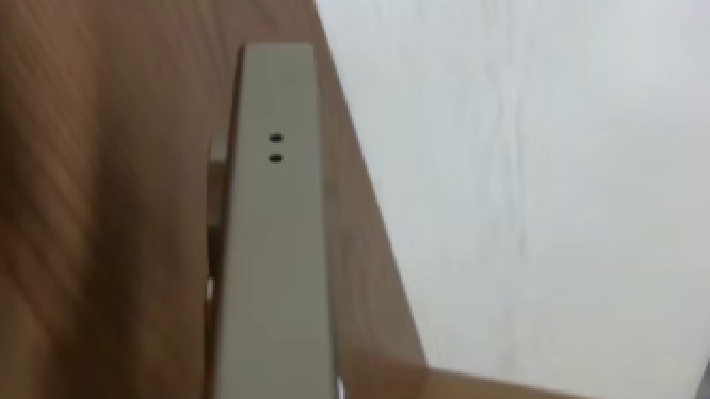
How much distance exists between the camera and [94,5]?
33.5 centimetres

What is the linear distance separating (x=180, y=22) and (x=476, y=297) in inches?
24.04

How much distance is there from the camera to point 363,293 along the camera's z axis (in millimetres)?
788

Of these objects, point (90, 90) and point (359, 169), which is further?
point (359, 169)

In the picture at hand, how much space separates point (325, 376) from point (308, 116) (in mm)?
50

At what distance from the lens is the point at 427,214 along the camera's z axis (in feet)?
2.581

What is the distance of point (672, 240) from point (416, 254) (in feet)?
0.943

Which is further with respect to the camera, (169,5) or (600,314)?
(600,314)

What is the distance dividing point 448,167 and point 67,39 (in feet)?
1.473

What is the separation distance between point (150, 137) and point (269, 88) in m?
0.288

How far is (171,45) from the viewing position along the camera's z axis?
1.308 ft

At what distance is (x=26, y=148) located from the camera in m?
0.305

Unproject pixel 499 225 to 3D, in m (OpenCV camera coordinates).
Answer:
(0.152, 0.027, 0.759)

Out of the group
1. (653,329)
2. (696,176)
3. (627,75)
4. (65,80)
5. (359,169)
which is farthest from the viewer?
(653,329)

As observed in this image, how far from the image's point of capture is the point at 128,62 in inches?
14.39

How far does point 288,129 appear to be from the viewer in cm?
11.4

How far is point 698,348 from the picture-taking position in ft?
2.805

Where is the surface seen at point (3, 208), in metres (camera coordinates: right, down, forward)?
(-0.159, 0.004, 0.297)

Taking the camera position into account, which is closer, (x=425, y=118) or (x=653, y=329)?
(x=425, y=118)

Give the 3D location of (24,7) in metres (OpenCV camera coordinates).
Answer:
(-0.147, -0.085, 0.293)

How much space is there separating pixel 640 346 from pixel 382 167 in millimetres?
416

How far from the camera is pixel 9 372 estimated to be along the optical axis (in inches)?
12.31

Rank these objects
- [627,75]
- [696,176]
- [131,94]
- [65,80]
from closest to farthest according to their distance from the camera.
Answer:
[65,80]
[131,94]
[627,75]
[696,176]
